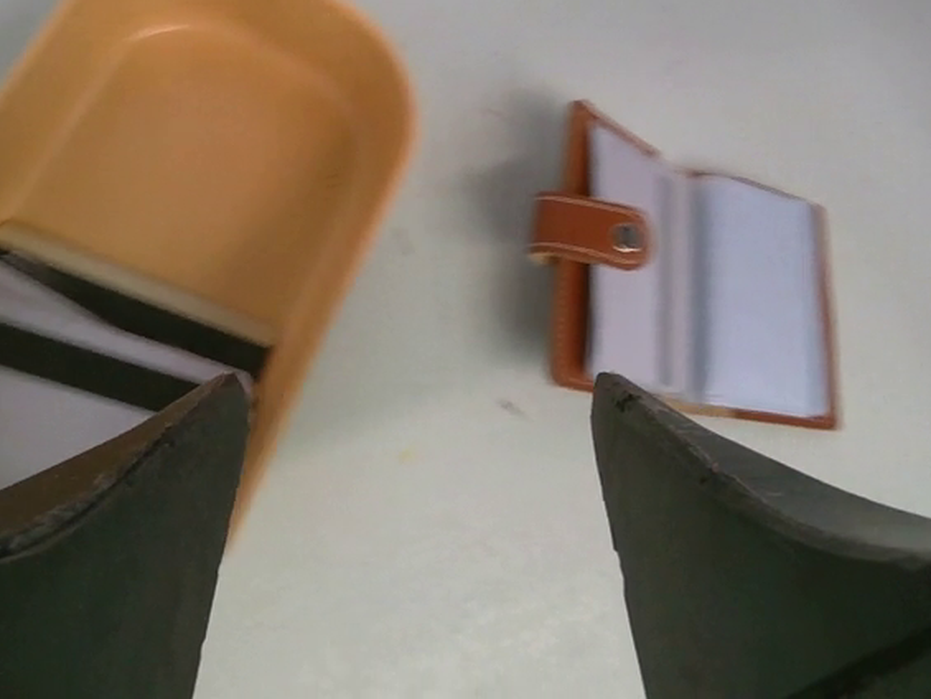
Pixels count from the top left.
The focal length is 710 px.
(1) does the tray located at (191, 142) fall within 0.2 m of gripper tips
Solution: yes
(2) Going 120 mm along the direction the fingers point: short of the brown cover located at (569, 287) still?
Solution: no
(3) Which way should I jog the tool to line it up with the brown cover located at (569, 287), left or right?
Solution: right
